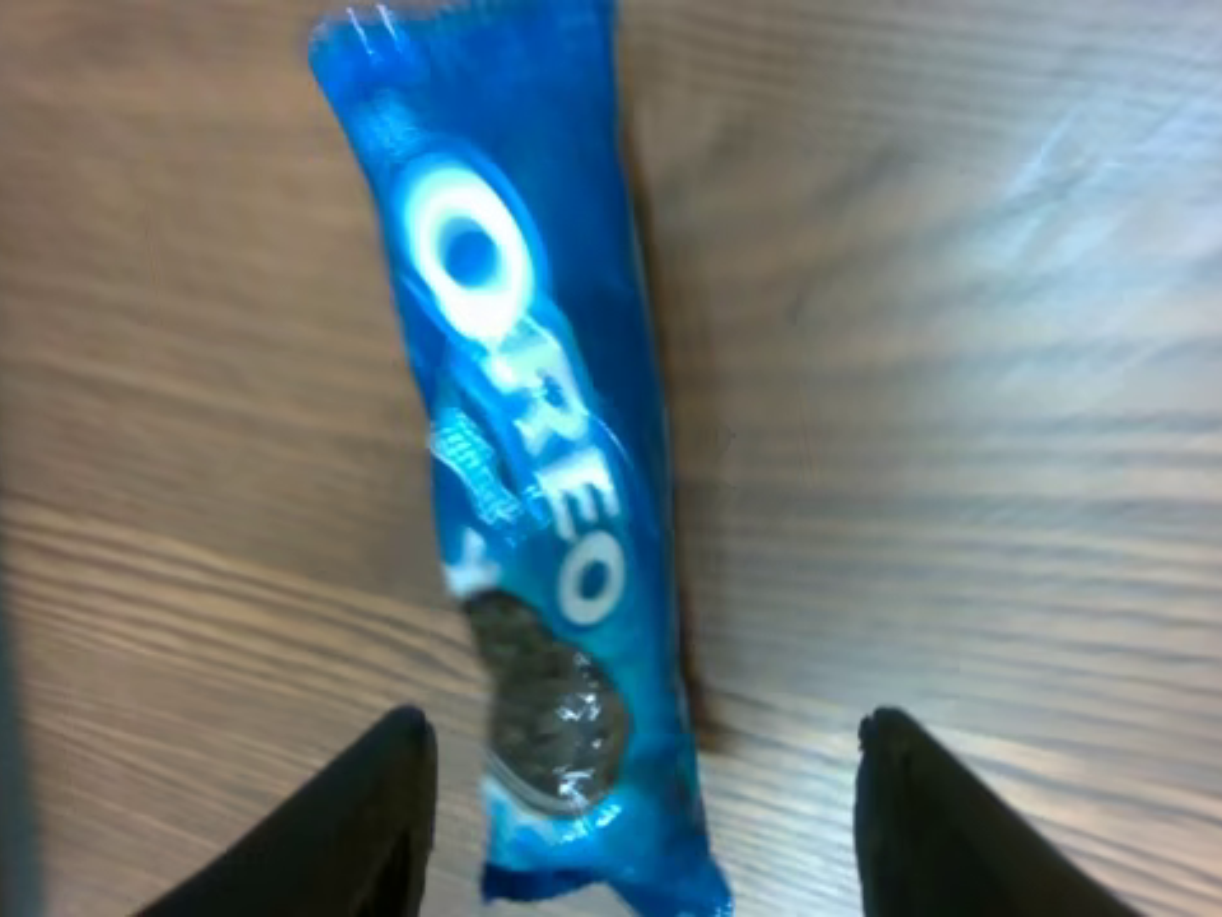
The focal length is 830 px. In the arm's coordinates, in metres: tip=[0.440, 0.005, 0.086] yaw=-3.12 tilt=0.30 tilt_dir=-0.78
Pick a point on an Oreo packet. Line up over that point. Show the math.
Oreo packet: pixel (540, 485)
Spot straight below the gripper: (721, 515)
Gap right in the picture ~ -0.029 m
Gap up in the picture ~ 0.015 m
Picture right, in the arm's axes = (cos(yaw), sin(yaw)) = (cos(-3.12), sin(-3.12)) = (-1.000, -0.022)
Picture up, in the arm's axes = (-sin(yaw), cos(yaw)) = (0.022, -1.000)
Move = gap right * picture right + gap up * picture up = -0.029 * (-1.000, -0.022) + 0.015 * (0.022, -1.000) = (0.029, -0.014) m
Goal = tip + move = (0.440, 0.005) + (0.029, -0.014) = (0.469, -0.009) m
Length of the move = sqrt(0.029**2 + (-0.014)**2) = 0.032 m
Already lined up (within 0.02 m)? 0.032 >= 0.02, so no
